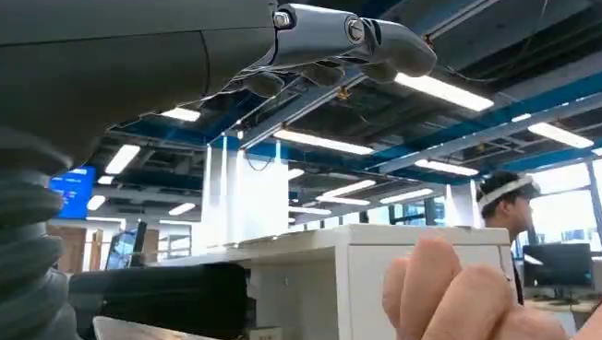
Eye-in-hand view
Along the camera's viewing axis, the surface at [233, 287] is 23.9in out.
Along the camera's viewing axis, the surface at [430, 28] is 108.5in out.
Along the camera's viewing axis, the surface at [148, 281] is 22.0in out.
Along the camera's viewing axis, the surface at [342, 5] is 117.1in out.
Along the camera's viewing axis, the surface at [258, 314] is 27.6in out.
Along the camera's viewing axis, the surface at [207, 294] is 22.9in out.
